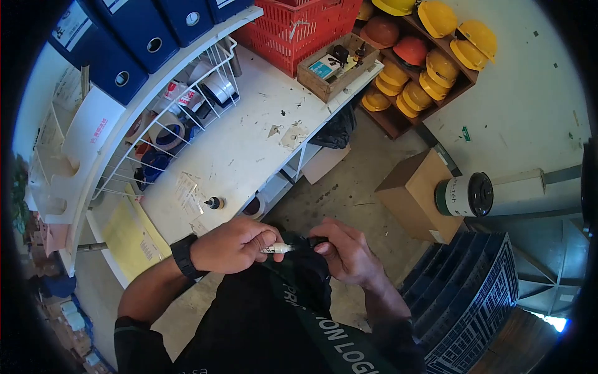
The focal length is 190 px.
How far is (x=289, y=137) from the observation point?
464 mm

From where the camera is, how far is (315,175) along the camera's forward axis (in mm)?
1001

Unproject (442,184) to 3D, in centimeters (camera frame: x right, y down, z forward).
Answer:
(83.4, -1.1, 93.8)

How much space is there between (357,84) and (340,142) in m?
0.328

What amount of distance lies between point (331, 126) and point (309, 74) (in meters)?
0.390

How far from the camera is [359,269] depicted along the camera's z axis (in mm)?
235

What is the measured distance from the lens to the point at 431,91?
78.8 cm

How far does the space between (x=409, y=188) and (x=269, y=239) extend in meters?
0.953

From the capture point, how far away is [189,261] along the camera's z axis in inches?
7.16

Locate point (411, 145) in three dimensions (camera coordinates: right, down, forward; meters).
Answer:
(0.952, -0.355, 1.490)

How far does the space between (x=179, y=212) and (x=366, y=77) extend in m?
0.650

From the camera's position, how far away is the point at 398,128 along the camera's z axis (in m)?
1.421

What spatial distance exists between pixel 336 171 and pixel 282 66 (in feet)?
3.381

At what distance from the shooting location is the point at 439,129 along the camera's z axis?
124.6 centimetres

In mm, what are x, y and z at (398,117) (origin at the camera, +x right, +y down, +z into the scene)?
(790, -569, 1398)

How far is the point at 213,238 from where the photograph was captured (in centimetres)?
20.8

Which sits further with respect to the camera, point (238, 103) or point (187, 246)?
point (238, 103)

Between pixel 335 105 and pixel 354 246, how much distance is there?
389 mm

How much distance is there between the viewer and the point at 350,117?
0.793 meters
